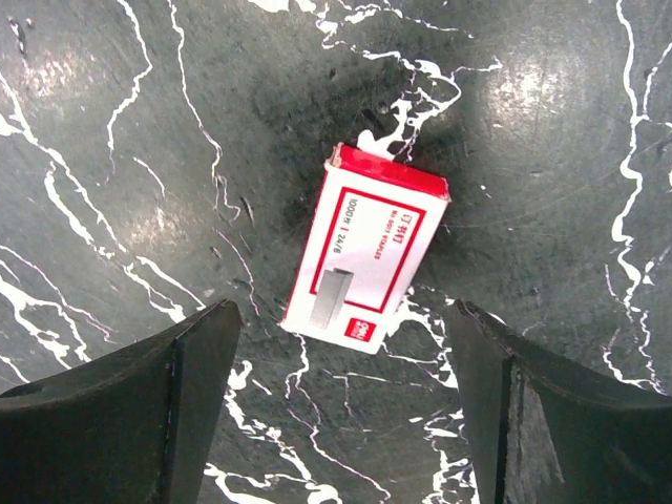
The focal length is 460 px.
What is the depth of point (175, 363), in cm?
9.9
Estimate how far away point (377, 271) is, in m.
0.152
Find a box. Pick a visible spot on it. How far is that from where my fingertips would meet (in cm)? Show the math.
Where the fingertips would meet: pixel (341, 310), depth ≈ 14.9 cm
Box: pixel (384, 200), depth ≈ 13.6 cm
Ahead = object depth - fingertip depth = 13.6 - 14.9 = -1.3 cm
Right of the fingertips ≈ 1.4 cm
Down from the fingertips ≈ -3.5 cm
Straight-line distance = √(ahead² + right² + down²) = √((-1.3)² + 1.4² + (-3.5)²) = 4.0 cm
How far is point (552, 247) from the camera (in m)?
0.161
